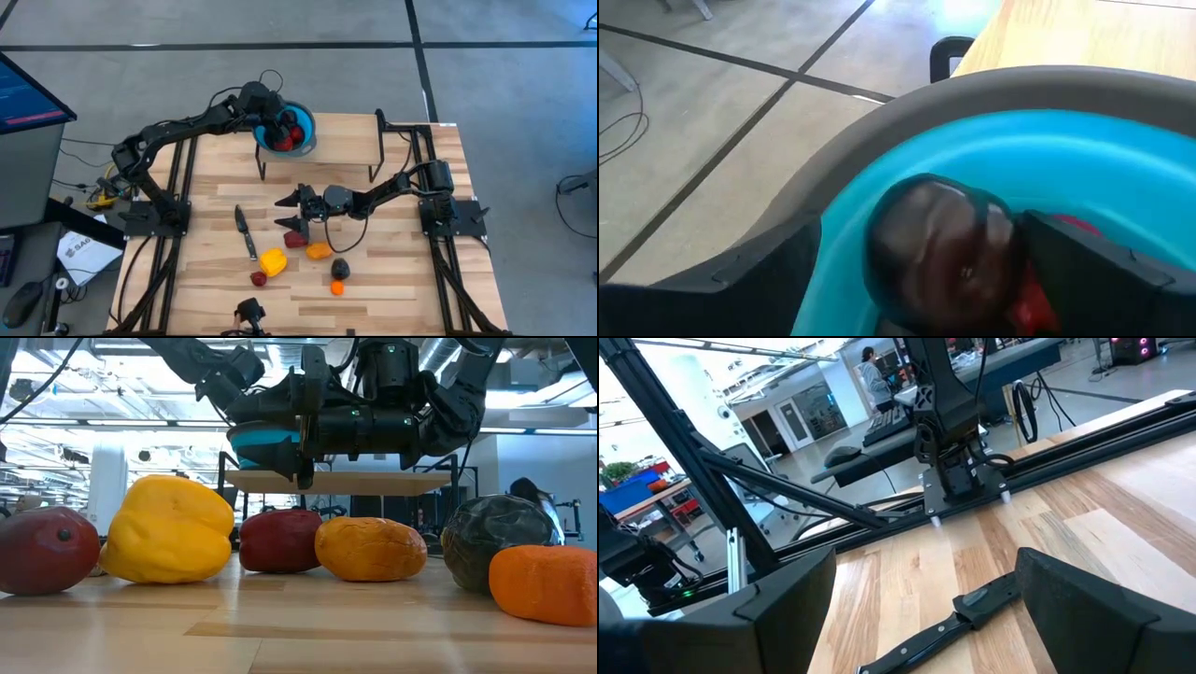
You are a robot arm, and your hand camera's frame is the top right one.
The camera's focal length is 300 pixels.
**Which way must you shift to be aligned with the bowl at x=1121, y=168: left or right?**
Right

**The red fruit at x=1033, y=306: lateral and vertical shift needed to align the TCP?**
1.4in to the right, then 0.8in down

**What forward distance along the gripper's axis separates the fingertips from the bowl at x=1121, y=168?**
Approximately 0.4in

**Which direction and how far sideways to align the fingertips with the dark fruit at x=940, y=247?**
0.1in to the right

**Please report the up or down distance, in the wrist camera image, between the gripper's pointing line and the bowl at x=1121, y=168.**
0.7in up

